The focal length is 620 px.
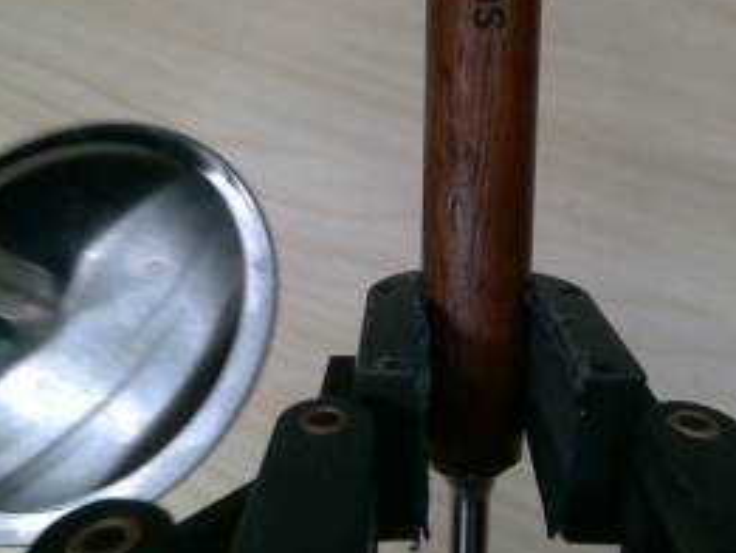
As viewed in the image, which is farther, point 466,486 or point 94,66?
point 94,66

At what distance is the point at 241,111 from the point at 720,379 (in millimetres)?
184

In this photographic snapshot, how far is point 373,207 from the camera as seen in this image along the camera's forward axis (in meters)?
0.21

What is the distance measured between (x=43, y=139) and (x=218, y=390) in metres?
0.12

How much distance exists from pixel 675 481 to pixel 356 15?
0.22 metres

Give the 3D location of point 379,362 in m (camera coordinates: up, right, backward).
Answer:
(-0.011, 0.002, -0.075)

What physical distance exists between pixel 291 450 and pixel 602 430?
0.117ft

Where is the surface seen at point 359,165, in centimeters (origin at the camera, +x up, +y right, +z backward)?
(3.9, -0.2, -21.4)

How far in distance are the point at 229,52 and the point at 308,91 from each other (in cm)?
3.9

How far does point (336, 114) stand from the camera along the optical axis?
8.78 inches

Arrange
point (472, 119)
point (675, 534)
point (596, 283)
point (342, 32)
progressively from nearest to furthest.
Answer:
point (675, 534) < point (472, 119) < point (596, 283) < point (342, 32)

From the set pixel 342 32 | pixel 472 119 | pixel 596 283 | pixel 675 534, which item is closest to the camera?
pixel 675 534

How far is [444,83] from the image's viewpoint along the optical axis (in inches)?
3.28

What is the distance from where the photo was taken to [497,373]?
8.7cm

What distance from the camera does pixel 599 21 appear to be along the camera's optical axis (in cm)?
21.6

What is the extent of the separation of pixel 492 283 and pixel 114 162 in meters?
0.18

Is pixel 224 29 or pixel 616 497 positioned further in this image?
pixel 224 29

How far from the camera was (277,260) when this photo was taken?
20.7 cm

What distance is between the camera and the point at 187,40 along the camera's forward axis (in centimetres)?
24.8

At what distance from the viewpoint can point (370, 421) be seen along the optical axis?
6.9 centimetres

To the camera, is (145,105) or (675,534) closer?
(675,534)

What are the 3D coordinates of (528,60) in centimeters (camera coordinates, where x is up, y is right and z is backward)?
(2.9, 2.2, -8.2)

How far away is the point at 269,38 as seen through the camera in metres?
0.24
